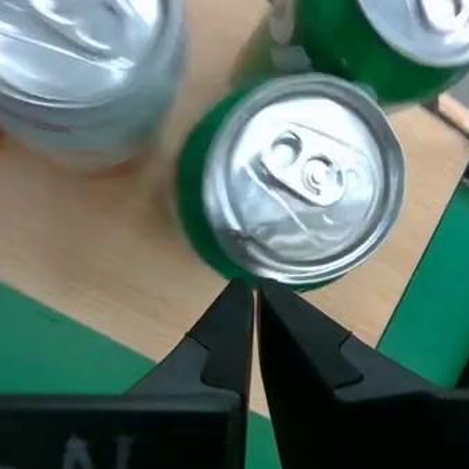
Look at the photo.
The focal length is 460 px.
Does moving the silver-topped can located at <63, 46> to where the green felt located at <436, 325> is mean moving it farther from the camera or closer to the camera?
farther

is the green can located at <292, 165> more than 30 mm across
(yes/no)
Yes

Seen from the camera, does the green can located at <292, 165> have to move closer or farther to get over to the green felt?
farther

Which way, left or right, should the green felt be dragged across the image to reach the silver-topped can located at <63, 46>?
left

Which side of the silver-topped can located at <63, 46> is the green can located at <292, 165> on in the image, left or right?
right

If someone slid the silver-topped can located at <63, 46> over to the green felt, would it travel up or down in the frame?
down

In screen terms, is the green felt up or down from the green can located at <292, 165>?
down

